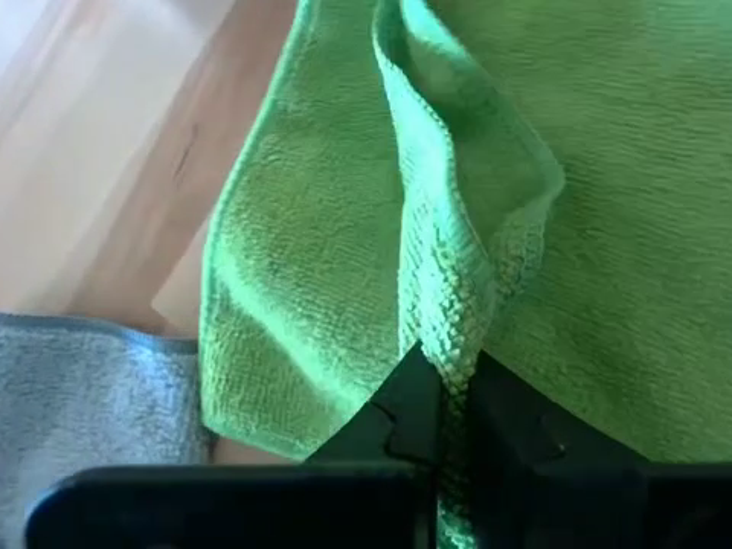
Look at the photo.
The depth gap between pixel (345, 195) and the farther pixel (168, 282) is 2.8 centimeters.
